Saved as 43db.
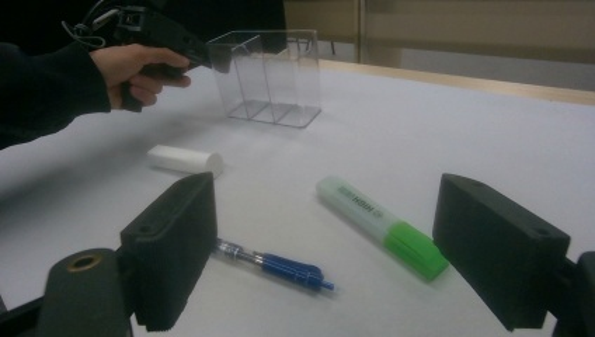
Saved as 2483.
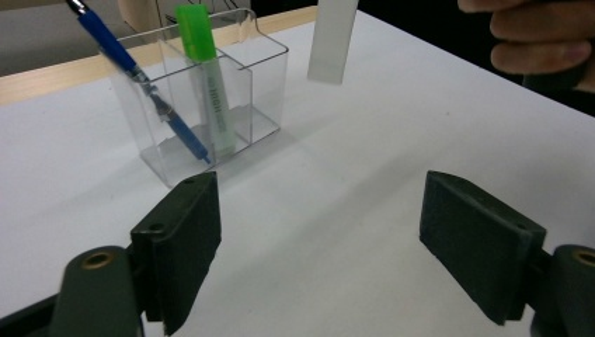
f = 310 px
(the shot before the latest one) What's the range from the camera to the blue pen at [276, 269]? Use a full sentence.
The distance from the camera to the blue pen at [276, 269] comes out to 20.7 centimeters.

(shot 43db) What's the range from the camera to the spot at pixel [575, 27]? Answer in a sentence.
The z-distance from the camera to the spot at pixel [575, 27] is 121.9 centimeters.

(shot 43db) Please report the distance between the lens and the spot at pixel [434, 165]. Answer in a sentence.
The camera depth at the spot at pixel [434, 165] is 29.2 centimeters.

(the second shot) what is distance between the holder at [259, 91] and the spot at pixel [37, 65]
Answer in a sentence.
The distance separating the holder at [259, 91] and the spot at pixel [37, 65] is roughly 180.2 centimeters.

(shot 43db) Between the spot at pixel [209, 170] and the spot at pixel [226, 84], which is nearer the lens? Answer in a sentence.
Of the spot at pixel [226, 84] and the spot at pixel [209, 170], the lower depth value goes to the spot at pixel [209, 170].

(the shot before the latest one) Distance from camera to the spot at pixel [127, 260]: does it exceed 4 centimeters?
yes

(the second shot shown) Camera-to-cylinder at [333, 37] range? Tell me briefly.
The camera depth at the cylinder at [333, 37] is 16.5 centimeters.

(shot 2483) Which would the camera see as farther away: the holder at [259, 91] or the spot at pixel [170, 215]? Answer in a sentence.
From the camera's viewpoint, the farther of the holder at [259, 91] and the spot at pixel [170, 215] is the holder at [259, 91].

